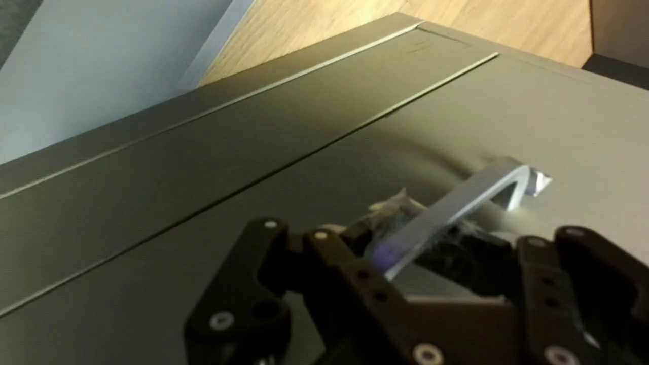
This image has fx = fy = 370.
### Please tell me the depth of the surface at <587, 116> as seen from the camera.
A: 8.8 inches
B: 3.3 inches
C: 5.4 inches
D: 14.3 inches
A

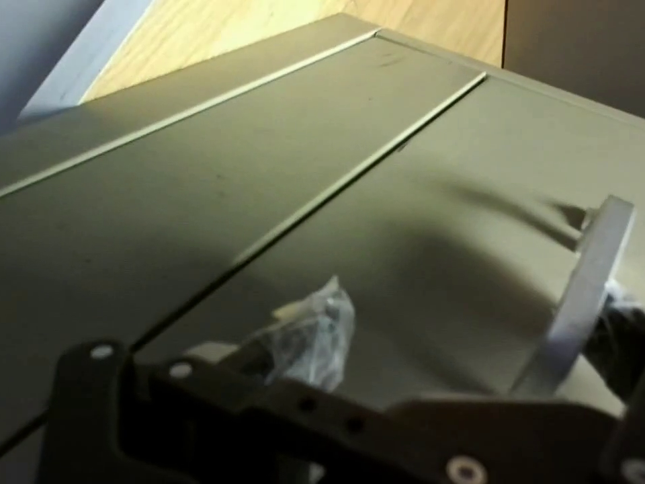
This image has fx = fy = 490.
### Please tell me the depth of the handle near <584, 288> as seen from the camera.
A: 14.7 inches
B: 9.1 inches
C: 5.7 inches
C

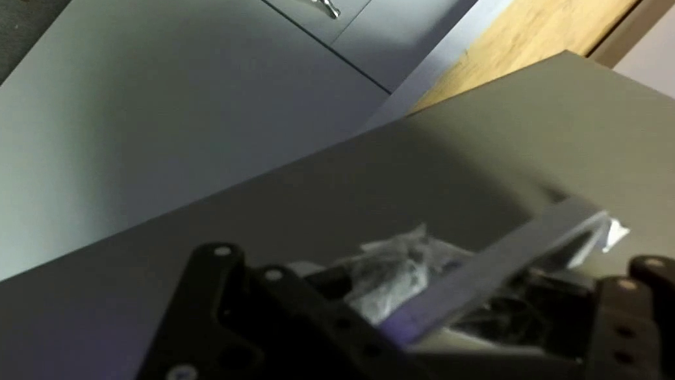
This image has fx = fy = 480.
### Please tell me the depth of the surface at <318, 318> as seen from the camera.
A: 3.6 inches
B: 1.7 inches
A

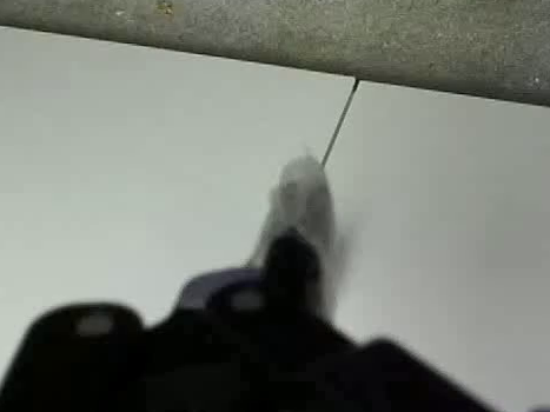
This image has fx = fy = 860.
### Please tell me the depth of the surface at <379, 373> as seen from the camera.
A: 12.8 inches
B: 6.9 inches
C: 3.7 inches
C

